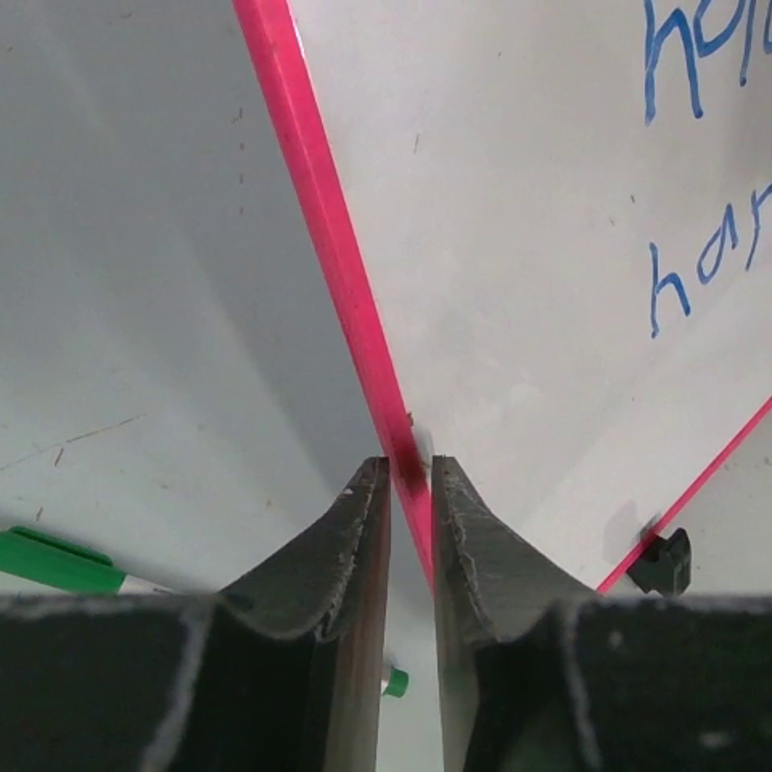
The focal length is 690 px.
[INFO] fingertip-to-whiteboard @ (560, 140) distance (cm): 7.6
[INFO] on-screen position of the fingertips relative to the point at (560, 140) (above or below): below
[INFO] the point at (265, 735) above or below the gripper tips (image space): below
